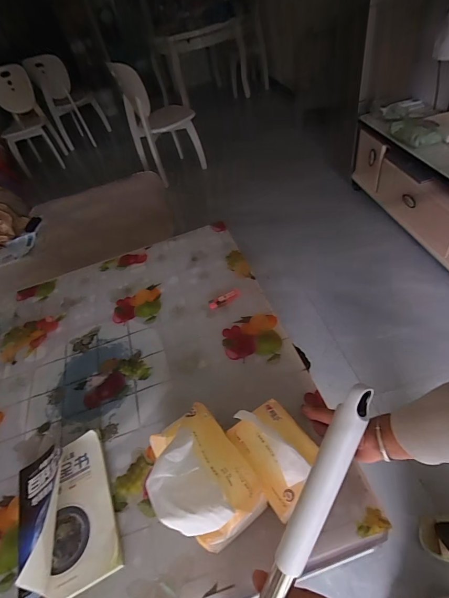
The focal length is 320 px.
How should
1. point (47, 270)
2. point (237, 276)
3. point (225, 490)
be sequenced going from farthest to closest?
1. point (47, 270)
2. point (237, 276)
3. point (225, 490)

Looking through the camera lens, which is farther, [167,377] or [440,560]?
[440,560]

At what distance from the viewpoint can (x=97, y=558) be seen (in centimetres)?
44.7

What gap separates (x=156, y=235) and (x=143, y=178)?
1.753 feet

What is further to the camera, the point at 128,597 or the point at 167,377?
the point at 167,377

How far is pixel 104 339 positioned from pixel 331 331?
3.306 ft

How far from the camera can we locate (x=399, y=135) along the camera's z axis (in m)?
1.578

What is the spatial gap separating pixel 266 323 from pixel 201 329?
0.468ft

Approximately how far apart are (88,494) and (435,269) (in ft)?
5.388

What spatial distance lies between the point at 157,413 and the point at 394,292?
52.06 inches

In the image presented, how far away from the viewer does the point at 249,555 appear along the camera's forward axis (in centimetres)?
43.0

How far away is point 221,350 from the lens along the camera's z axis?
651 mm

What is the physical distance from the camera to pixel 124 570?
1.441 ft

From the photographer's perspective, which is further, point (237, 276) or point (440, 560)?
point (440, 560)

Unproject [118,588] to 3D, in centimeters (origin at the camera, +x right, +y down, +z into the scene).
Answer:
(-14.2, 38.8, 42.8)

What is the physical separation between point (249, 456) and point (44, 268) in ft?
4.454

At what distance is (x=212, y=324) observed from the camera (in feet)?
2.291

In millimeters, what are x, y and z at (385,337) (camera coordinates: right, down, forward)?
(700, 168, 1390)

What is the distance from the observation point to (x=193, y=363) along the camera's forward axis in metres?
0.644

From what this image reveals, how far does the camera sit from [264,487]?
422 mm

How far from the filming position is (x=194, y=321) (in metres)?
0.716

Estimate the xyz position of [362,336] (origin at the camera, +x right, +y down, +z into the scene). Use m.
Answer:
(0.605, 0.166, 1.397)

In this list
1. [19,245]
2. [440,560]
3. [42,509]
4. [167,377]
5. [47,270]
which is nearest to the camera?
[42,509]
